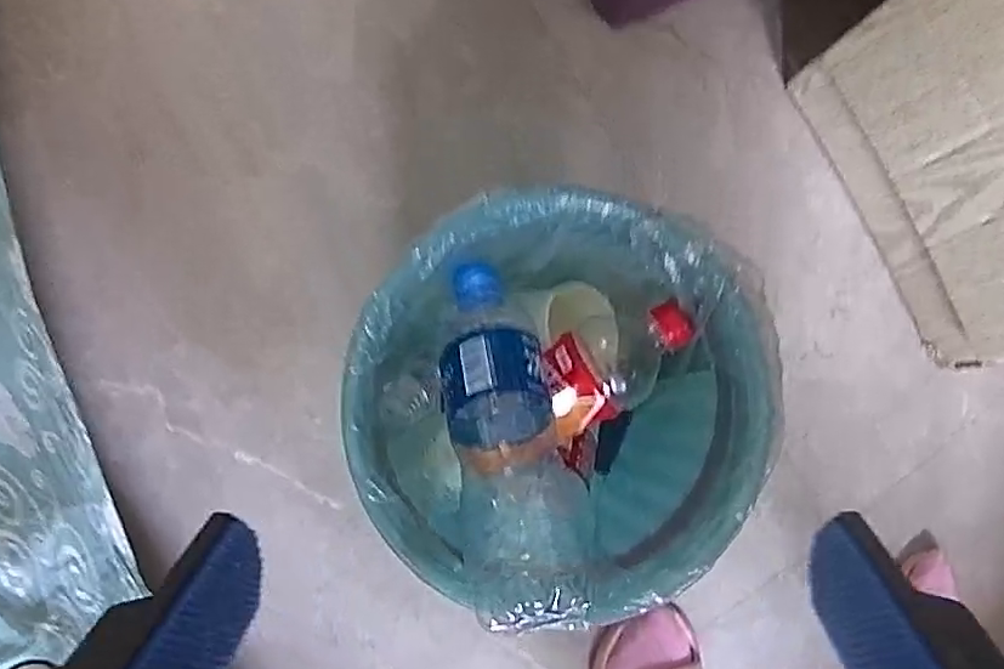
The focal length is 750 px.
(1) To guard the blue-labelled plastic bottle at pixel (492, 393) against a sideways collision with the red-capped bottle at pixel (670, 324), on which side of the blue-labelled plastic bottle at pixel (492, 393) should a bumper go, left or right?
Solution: right
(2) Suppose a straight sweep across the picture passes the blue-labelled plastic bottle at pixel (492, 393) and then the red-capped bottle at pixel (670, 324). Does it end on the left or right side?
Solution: right
